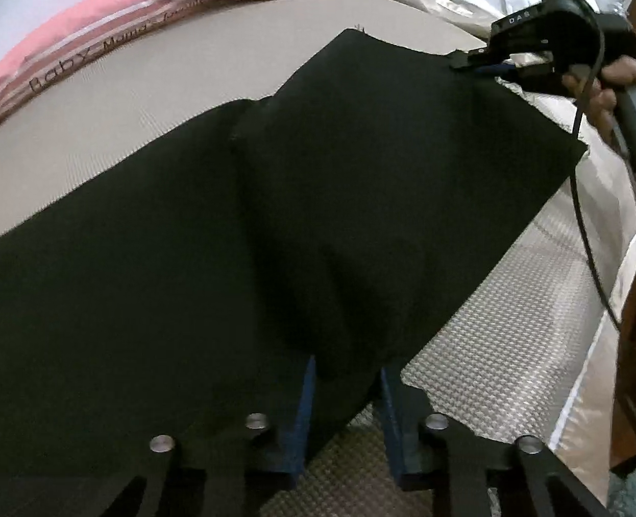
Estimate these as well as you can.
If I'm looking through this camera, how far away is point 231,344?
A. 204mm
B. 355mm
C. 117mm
C. 117mm
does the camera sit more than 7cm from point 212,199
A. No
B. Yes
B. Yes
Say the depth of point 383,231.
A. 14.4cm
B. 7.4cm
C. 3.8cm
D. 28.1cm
A. 14.4cm
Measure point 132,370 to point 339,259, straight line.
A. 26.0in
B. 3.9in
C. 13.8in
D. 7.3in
B. 3.9in
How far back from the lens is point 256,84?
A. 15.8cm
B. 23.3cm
B. 23.3cm
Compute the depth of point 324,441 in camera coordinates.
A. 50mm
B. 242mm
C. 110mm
C. 110mm
